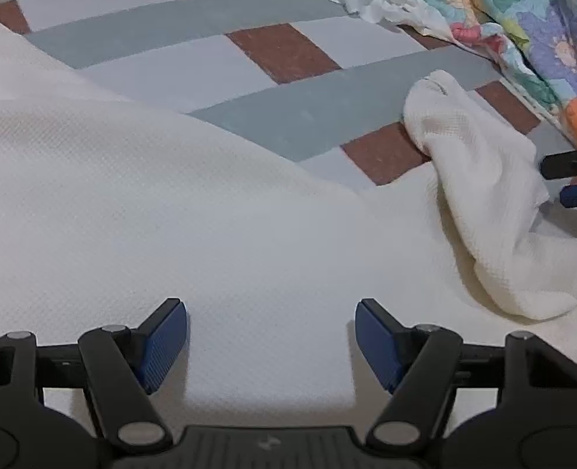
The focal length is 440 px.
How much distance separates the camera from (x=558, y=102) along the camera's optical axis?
1.397ft

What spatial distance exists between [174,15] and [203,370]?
0.29m

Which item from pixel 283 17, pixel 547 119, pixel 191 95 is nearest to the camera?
pixel 191 95

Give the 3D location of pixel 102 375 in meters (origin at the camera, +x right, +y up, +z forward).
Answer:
(-0.037, -0.029, 0.080)

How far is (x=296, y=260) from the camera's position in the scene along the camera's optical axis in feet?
0.74

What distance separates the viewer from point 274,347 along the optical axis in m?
0.20

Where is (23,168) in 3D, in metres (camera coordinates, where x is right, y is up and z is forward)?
(-0.140, 0.034, 0.199)

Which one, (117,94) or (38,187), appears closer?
(38,187)

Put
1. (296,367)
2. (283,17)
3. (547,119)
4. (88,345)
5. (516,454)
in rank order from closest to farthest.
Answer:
1. (516,454)
2. (88,345)
3. (296,367)
4. (283,17)
5. (547,119)

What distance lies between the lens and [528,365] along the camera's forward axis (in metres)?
0.09

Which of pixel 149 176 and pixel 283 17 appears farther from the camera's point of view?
pixel 283 17

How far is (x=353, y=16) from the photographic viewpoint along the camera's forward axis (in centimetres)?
41.6

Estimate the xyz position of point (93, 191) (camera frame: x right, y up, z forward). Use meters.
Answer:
(-0.100, 0.021, 0.208)

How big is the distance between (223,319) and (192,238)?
0.04 metres

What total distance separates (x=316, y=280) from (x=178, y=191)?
0.281 feet

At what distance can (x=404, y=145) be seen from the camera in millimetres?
312

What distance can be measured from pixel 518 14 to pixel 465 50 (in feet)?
0.32

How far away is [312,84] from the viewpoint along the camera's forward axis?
32.2 centimetres

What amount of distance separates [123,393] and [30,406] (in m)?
0.02

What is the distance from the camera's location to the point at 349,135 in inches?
11.80

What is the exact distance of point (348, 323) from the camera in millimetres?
212

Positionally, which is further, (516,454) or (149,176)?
(149,176)

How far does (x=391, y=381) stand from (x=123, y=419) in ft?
0.25
